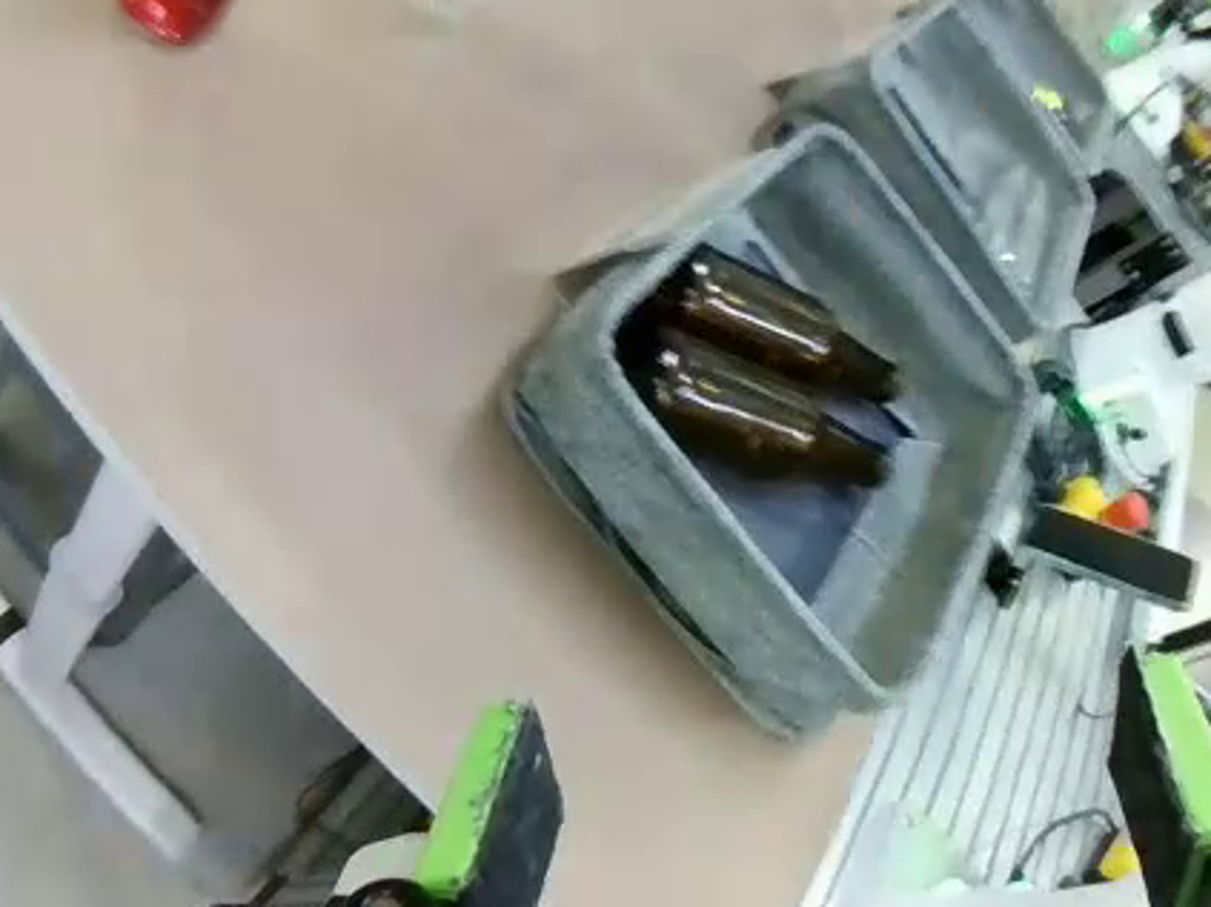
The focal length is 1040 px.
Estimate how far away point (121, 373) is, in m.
0.354
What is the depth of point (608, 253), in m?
0.506
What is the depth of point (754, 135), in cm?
69.7
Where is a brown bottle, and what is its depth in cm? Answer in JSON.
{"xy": [717, 298], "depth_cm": 48.8}
